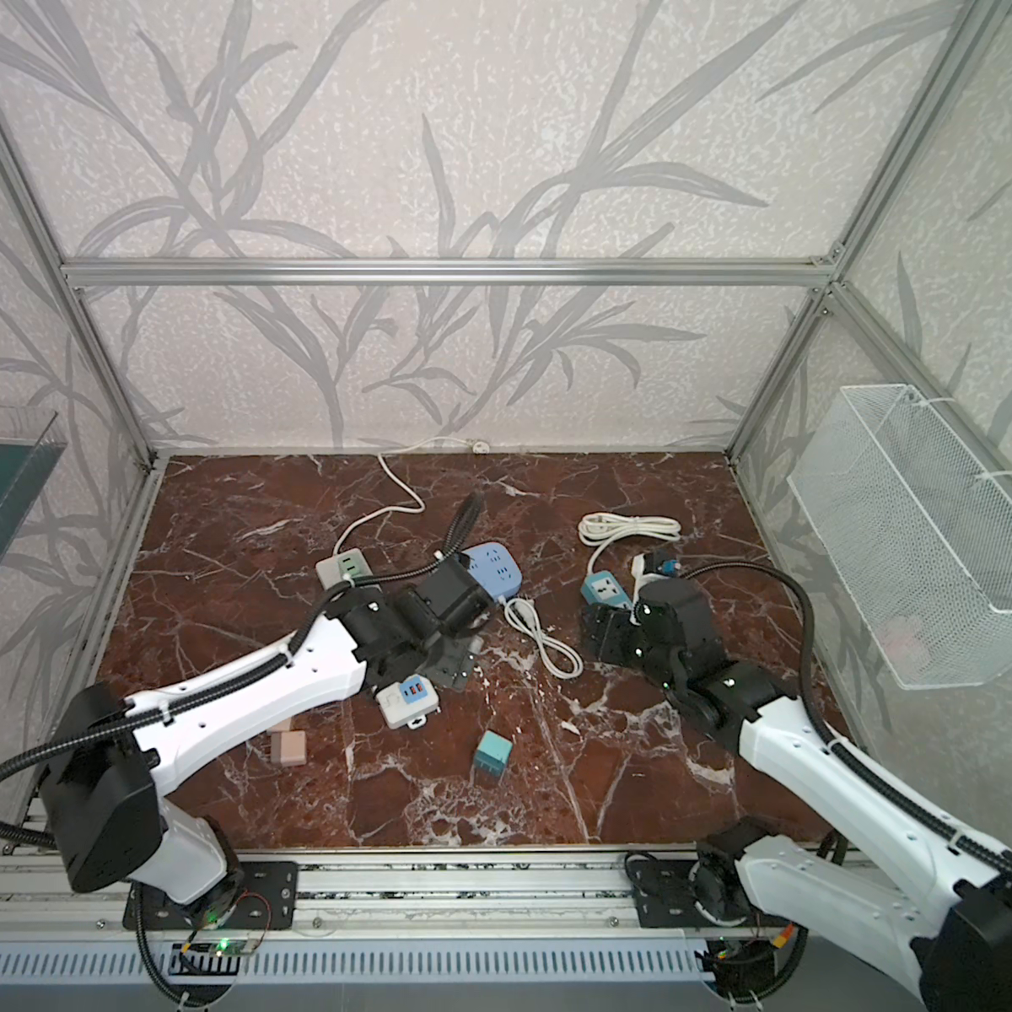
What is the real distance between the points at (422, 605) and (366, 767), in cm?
38.1
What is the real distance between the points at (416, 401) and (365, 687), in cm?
75.2
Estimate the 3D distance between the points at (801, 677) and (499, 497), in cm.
66.6
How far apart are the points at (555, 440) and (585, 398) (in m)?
0.12
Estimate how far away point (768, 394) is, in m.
1.15
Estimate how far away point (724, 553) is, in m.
1.10
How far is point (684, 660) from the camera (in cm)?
62.6
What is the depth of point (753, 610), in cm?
101.9
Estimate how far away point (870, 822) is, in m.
0.47
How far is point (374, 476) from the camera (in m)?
1.21
